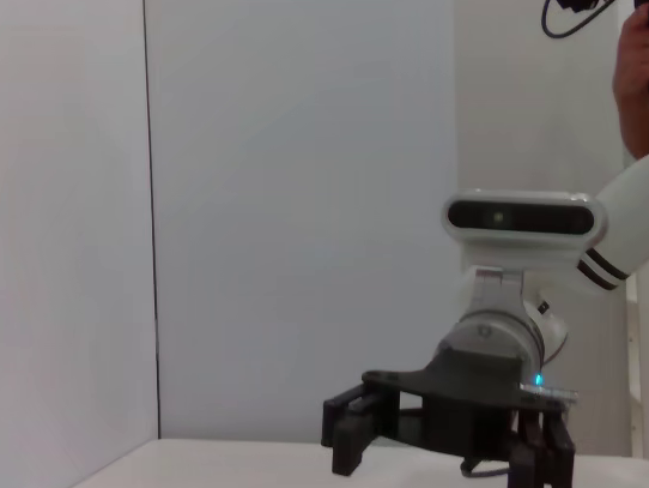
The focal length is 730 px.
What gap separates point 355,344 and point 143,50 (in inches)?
17.50

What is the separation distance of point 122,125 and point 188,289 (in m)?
0.22

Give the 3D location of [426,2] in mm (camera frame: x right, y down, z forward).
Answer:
(118, -277, 841)

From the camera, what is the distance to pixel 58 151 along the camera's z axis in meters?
0.74

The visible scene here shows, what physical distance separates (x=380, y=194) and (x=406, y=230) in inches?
2.08

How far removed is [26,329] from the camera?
0.69 metres

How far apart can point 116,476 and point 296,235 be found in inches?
13.22

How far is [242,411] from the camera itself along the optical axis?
3.008ft

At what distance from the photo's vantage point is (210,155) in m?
0.90

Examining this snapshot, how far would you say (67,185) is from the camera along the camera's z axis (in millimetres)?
753

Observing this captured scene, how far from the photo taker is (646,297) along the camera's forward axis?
1.51 m

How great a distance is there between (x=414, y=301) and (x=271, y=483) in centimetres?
26.6

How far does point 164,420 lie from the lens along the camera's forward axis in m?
0.93

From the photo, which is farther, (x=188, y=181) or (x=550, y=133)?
(x=550, y=133)

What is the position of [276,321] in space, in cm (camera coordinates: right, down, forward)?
(-6.0, 9.6, 89.9)

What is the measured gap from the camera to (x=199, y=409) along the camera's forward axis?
0.93m

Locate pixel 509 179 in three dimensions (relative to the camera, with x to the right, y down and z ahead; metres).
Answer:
(0.350, -0.123, 1.393)

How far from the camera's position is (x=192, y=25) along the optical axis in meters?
0.89

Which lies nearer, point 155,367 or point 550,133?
point 155,367

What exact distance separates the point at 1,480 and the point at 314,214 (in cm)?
43.3
